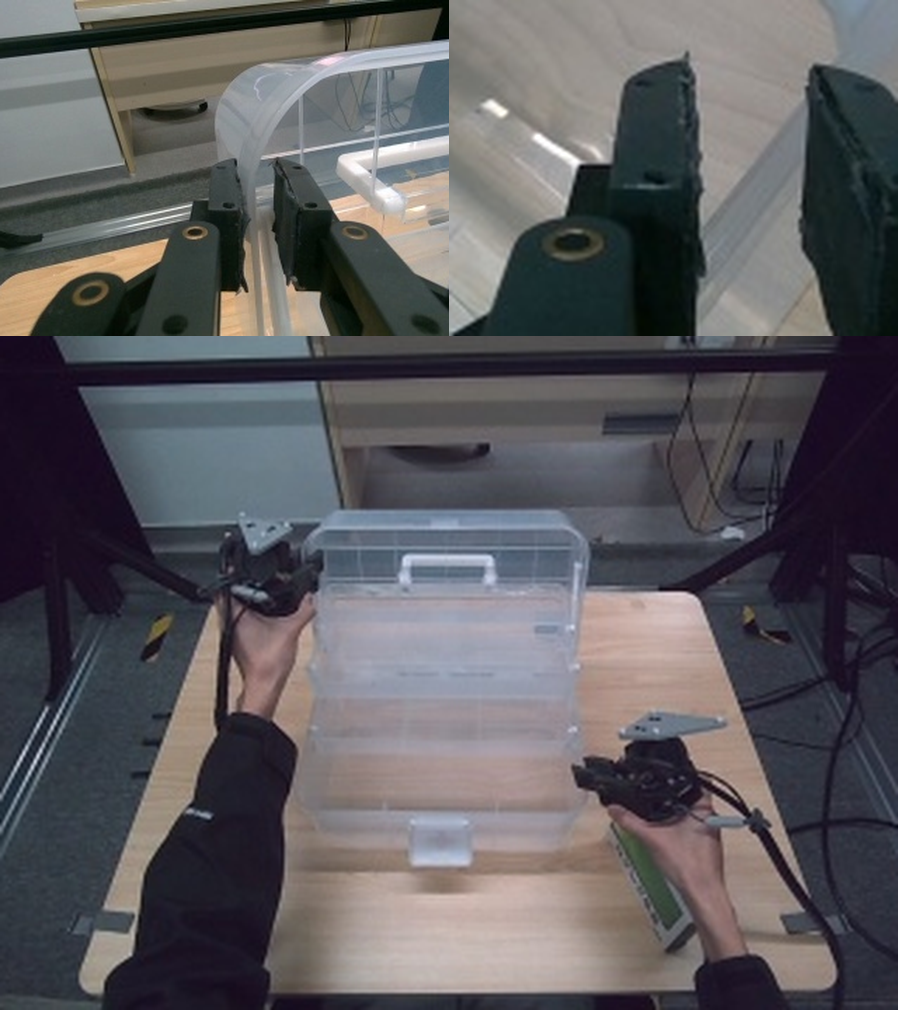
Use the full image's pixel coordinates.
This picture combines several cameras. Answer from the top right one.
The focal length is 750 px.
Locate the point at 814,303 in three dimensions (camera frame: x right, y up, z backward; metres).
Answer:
(0.037, -0.035, -0.201)

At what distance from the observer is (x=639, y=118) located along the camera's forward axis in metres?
0.091

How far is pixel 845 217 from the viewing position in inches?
3.36

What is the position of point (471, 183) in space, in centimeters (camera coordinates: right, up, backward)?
(-6.2, -0.4, -23.4)

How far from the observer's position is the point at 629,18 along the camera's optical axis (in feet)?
0.829

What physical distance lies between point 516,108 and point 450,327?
7.1 cm

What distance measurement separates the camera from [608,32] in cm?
25.1

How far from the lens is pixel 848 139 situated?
0.282 feet

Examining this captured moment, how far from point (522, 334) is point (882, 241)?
36mm

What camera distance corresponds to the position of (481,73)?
0.252 meters

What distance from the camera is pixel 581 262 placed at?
0.230 ft

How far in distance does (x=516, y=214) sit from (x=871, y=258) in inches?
6.45

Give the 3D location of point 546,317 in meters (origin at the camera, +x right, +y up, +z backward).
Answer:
(-0.010, -0.012, -0.063)

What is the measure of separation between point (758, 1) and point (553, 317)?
0.658ft

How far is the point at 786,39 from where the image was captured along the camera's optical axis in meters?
0.239

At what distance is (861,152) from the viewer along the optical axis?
0.082 meters
